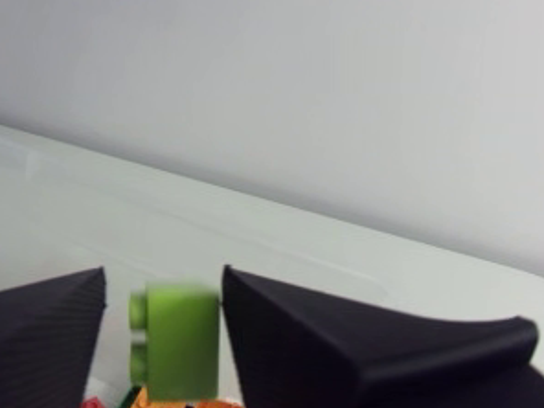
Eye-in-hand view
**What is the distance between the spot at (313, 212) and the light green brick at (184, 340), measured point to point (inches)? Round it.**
16 inches

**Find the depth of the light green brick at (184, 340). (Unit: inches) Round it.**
5 inches

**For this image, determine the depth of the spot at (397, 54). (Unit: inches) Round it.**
16 inches

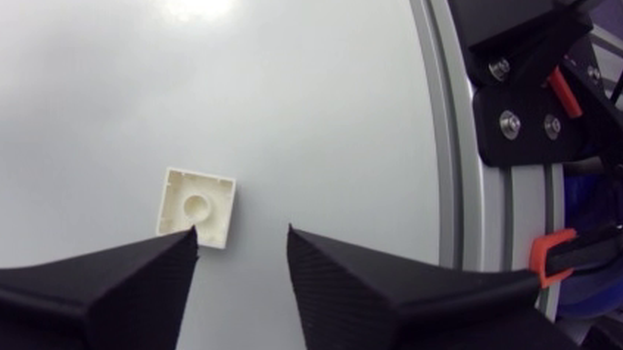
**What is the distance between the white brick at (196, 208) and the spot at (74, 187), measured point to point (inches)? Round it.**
3 inches

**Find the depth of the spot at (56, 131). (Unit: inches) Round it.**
6 inches

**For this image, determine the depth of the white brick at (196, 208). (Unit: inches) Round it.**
6 inches

